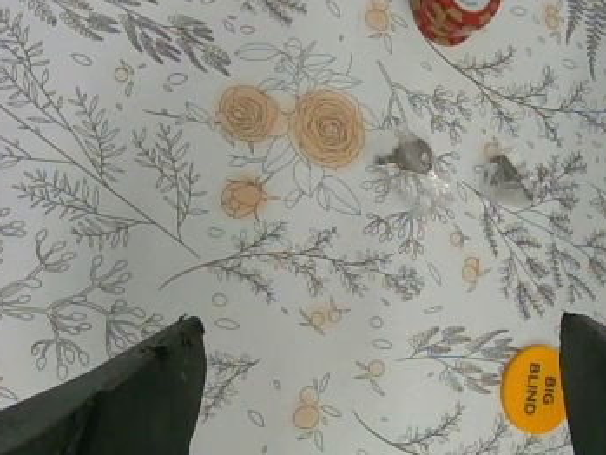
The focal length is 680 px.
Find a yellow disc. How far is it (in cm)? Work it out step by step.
Pixel: (530, 381)
Edge pixels: (527, 348), (537, 433)
Size in pixels = √((537 - 527)² + (433 - 348)²) = 86 px
Actual size ≈ 4.7 cm
Depth = focal length × actual size / size in pixels = 680 × 4.7 / 86 = 37.2 cm
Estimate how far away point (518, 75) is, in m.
0.390
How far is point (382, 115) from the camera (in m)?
0.349
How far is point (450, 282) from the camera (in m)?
0.362
